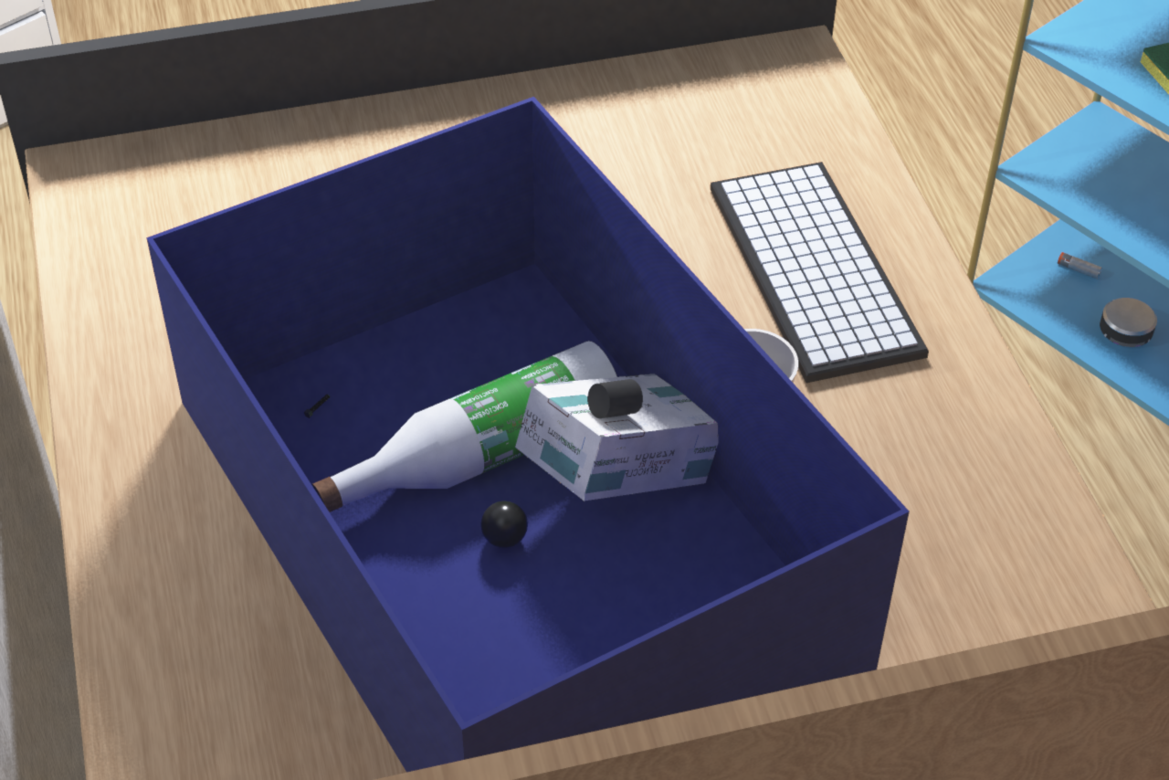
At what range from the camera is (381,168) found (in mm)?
1823

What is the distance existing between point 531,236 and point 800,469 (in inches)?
18.68

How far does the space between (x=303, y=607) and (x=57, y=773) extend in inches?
18.78

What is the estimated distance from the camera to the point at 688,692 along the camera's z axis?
5.013 feet

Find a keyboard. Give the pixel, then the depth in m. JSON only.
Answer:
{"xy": [817, 272], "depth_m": 2.002}

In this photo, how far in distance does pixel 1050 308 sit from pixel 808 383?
1.336m

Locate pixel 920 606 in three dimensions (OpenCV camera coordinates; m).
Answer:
(0.301, 0.194, 1.733)

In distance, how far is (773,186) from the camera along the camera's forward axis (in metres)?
2.093

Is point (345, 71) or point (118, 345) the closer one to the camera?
point (118, 345)

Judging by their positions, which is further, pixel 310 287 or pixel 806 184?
pixel 806 184

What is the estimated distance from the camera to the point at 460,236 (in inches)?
76.42

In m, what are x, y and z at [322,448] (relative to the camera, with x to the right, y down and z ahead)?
(-0.251, 0.056, 1.851)

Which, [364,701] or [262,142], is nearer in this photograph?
[364,701]

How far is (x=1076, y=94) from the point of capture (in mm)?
3534

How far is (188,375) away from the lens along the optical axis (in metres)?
1.807

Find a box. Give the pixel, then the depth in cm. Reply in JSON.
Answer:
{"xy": [619, 443], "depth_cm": 169.6}

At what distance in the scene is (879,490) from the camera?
1546 mm

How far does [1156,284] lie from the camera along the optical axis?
317.6cm

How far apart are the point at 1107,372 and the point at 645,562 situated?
4.931ft
